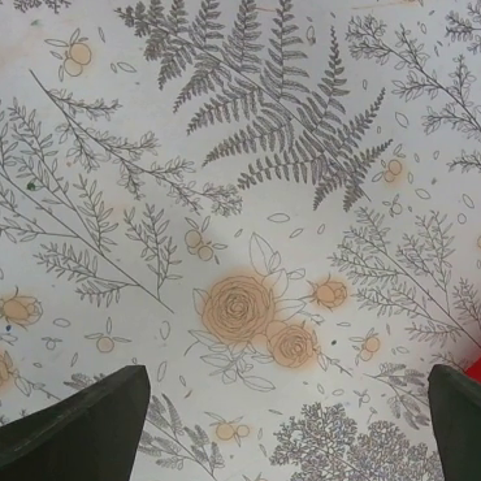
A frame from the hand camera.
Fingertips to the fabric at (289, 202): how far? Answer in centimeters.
16.3 centimetres.

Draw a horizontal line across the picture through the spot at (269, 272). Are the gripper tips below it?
Yes.

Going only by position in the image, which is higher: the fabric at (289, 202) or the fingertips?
The fabric at (289, 202).

